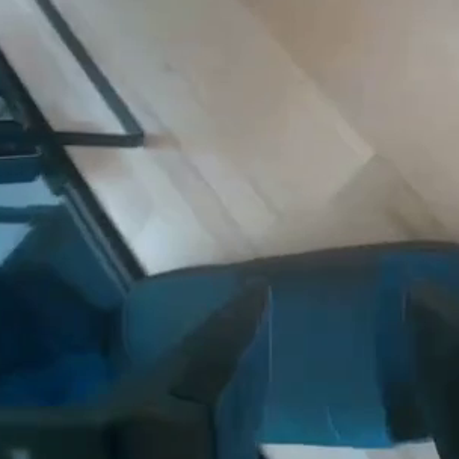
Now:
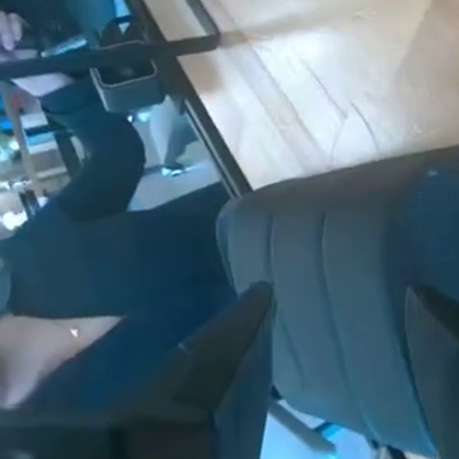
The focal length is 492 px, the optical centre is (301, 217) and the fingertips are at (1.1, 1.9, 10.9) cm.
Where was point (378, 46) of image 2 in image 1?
[319, 178]
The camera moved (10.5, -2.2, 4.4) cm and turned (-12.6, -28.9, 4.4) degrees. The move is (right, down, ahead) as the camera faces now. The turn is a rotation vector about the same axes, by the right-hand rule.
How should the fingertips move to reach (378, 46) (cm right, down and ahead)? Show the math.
Match in image 1: (319, 178)
Lens distortion: small
Without the rotation = (319, 178) rotated by (12.6, 28.9, -4.4) degrees = (597, 34)
Parallax in x = 597 - 378 = 219 px
Pixels from centre = 597 - 301 = 296 px
Depth = (focal length × move right - pixels from centre × move ahead) / parallax = (492 × 10.5 - 296 × 4.4) / 219 = (5166 - 1302.4) / 219 = 3863.6 / 219 = 17.6 cm
Right of the camera = (x - centre x) × depth / focal length = (378 - 301) × 17.6 / 492 = 2.8 cm
Down from the camera = (y - centre y) × depth / focal length = (46 - 217) × 17.6 / 492 = -6.1 cm
Offset = (right, down, depth) - fingertips = (2.8, -6.1, 17.6) - (1.1, 1.9, 10.9) = (1.7, -8.0, 6.7) cm
If I closed now, would that point be between the fingertips? no
